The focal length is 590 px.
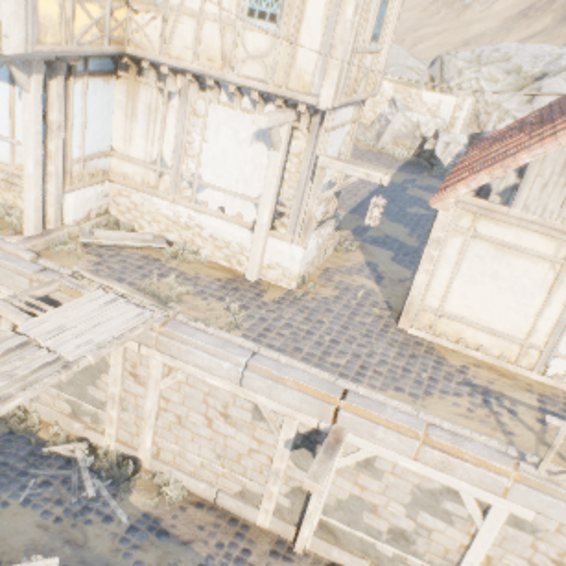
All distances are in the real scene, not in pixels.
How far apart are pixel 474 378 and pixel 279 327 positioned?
395cm

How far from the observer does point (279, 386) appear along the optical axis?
9.96 m

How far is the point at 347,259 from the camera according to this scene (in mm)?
15824

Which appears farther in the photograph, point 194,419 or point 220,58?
point 220,58

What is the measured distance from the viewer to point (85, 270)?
11719 mm

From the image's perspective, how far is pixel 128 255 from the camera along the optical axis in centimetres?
1322

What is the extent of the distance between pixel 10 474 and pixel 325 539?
6.21 meters

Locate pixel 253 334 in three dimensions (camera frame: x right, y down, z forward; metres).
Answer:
(-0.59, 1.03, 11.28)

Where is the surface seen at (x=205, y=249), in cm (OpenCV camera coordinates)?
(-184, -72, 1387)

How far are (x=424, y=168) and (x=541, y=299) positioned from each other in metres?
17.4

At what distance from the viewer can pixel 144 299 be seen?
11.2 metres

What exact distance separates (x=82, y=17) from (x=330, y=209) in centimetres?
710

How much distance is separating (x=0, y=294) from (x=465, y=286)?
9.35 meters

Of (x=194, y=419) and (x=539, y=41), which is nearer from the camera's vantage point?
(x=194, y=419)

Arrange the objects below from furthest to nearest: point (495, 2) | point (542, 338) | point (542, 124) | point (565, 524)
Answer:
point (495, 2)
point (542, 124)
point (542, 338)
point (565, 524)

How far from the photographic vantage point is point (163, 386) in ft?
36.1

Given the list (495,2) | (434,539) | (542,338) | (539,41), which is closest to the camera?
(434,539)

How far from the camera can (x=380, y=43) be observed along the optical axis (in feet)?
43.5

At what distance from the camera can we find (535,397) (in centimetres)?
1142

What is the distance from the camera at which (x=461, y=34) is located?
7627 centimetres

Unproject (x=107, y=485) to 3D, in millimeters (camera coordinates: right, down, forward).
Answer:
(-3486, 4050, 11303)

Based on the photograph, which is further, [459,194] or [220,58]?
[220,58]

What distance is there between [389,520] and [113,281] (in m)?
6.86
